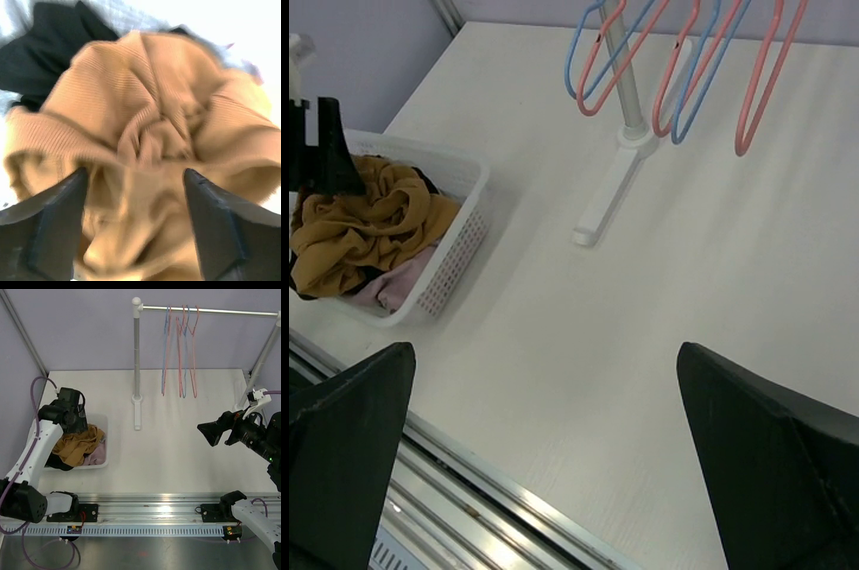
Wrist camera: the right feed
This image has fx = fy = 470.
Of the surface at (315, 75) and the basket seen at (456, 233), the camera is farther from the surface at (315, 75).
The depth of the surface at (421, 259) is 58.9 cm.
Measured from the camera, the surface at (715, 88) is 68.3 cm away.
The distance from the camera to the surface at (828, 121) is 60.4 cm.
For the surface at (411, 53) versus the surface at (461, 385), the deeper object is the surface at (411, 53).
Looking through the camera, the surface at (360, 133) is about 72.1 cm away.
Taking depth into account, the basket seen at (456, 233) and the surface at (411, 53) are 57.3 cm apart.
